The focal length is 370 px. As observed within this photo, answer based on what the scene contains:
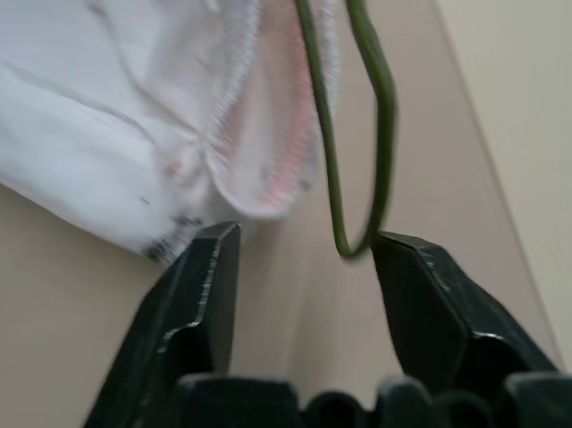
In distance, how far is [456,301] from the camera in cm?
6.5

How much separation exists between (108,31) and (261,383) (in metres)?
0.17

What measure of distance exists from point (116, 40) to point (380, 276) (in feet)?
0.49

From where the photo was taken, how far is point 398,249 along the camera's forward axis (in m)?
0.08

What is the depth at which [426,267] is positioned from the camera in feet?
0.24

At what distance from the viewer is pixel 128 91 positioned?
149 mm

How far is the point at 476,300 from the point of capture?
65mm

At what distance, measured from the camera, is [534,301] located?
25.4cm

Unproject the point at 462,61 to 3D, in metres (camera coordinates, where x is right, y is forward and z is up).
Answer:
(0.142, 0.295, 0.124)

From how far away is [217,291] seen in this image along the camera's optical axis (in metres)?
0.07

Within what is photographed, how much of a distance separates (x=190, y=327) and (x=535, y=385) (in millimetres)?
54

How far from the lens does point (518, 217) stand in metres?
0.27

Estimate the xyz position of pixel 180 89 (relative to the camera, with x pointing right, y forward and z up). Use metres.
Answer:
(-0.045, 0.153, 0.053)

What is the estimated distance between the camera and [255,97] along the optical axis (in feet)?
0.47

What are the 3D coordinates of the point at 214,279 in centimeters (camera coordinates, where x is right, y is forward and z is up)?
(-1.3, 6.8, -1.2)
